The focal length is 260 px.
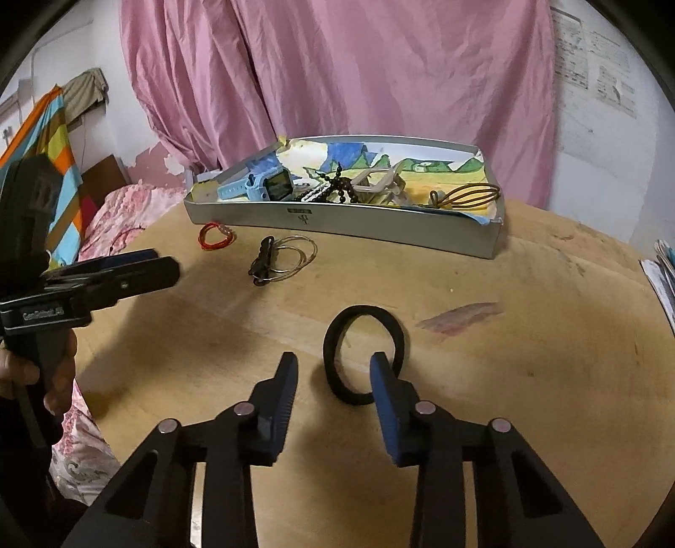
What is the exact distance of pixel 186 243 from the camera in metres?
0.27

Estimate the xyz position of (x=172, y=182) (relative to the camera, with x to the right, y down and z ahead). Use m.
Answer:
(-1.146, -0.794, 1.462)

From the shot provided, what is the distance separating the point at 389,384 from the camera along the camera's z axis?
0.299ft

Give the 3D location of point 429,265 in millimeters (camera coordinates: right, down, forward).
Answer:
(72, -21, 186)

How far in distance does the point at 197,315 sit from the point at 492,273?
0.23 metres

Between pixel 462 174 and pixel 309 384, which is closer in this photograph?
pixel 309 384

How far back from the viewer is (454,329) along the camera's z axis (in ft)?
0.47

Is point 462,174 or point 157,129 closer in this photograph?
point 462,174

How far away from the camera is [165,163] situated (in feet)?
4.52

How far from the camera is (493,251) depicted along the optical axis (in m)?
0.19

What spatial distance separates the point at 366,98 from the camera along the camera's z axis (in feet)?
2.10

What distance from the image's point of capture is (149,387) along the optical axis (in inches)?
5.51

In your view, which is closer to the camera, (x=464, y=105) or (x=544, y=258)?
(x=544, y=258)

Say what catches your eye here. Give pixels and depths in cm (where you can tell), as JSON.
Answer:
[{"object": "pink curtain", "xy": [337, 63]}, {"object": "blue watch", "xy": [269, 185], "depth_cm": 25.4}, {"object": "floral cover", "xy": [114, 218]}, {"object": "round wooden table", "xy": [547, 379], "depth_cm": 10.7}, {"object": "black hair band", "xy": [363, 311]}, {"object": "brown hair tie", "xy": [468, 196]}]

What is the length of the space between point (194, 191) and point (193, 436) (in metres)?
0.32

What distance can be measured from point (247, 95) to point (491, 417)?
0.95 m

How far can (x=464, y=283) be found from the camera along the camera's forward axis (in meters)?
0.17

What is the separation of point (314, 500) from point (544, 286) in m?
0.21
